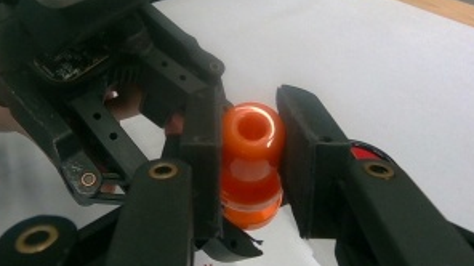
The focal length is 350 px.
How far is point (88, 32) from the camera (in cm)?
11.2
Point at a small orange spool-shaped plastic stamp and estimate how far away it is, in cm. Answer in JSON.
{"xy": [253, 130], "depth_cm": 9.5}
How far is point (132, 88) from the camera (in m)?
0.178
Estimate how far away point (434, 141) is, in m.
0.259
